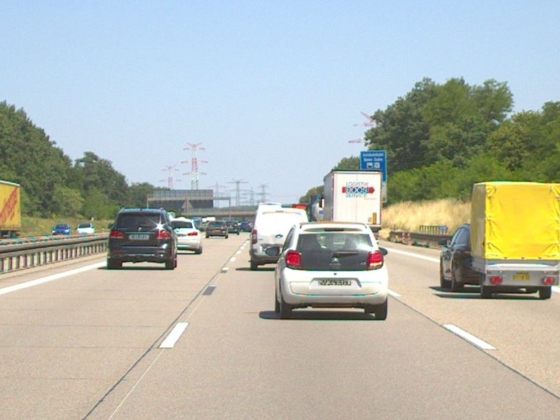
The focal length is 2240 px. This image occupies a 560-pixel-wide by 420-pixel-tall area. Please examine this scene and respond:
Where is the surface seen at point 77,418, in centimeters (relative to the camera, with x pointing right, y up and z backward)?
(-146, -149, -1611)

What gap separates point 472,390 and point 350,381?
1.64m

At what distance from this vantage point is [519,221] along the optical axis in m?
41.7

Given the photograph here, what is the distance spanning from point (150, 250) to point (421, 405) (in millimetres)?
44759

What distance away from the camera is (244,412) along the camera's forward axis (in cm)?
1687

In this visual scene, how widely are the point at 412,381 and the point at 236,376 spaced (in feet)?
5.28

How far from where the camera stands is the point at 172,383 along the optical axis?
1922cm

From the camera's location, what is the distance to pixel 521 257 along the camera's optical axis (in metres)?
41.6

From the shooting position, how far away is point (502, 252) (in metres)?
43.8

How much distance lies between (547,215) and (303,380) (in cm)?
2214

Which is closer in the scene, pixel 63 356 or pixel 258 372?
pixel 258 372

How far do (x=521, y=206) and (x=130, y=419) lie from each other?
86.1 feet

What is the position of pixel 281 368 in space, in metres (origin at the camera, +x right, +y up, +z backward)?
(0.01, -1.51, -21.42)

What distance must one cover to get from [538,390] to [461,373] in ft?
7.07

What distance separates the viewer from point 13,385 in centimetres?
1880

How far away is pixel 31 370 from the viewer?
20662 millimetres

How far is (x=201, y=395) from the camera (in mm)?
18339

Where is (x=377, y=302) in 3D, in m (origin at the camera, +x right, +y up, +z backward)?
(1.39, -1.31, -31.92)

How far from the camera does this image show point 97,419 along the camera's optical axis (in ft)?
52.5
